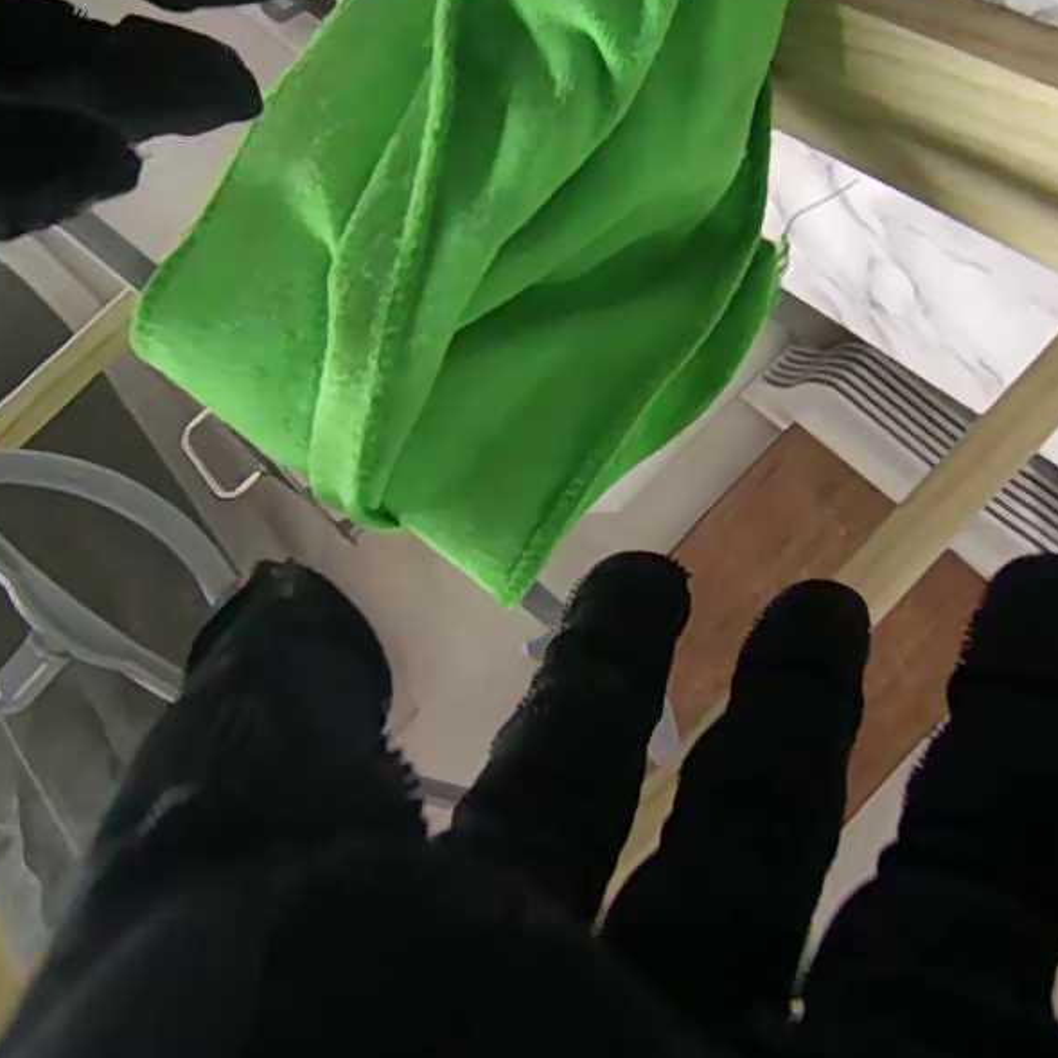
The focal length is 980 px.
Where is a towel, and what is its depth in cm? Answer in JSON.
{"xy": [462, 291], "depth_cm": 24.5}
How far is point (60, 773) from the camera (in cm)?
59.2
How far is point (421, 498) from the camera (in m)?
0.285
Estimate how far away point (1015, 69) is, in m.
0.230
